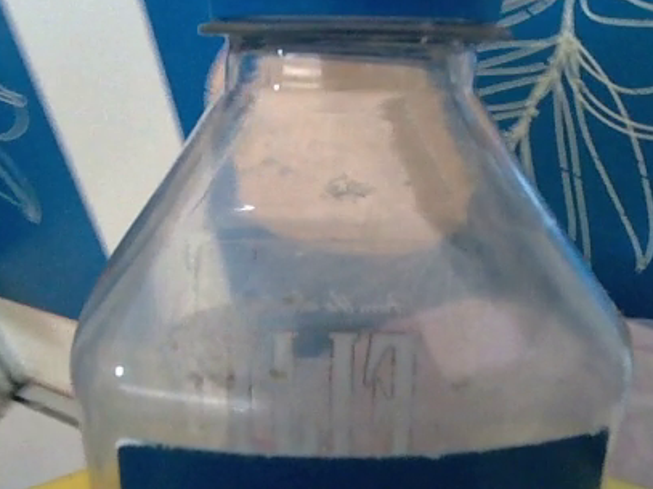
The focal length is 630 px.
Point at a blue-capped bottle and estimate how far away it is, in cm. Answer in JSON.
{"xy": [350, 359], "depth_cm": 5.3}
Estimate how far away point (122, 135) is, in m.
0.437
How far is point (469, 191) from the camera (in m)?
0.061
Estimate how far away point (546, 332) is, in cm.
5.6
